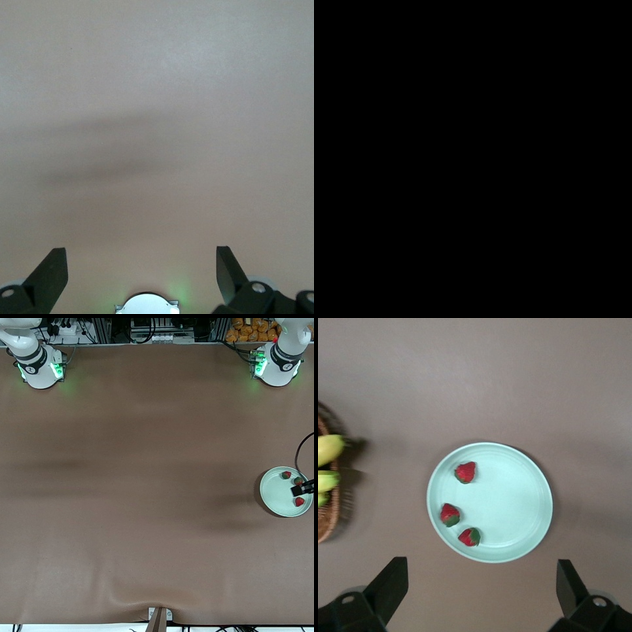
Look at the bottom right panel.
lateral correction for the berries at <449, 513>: left
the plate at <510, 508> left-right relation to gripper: right
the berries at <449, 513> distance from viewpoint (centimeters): 41
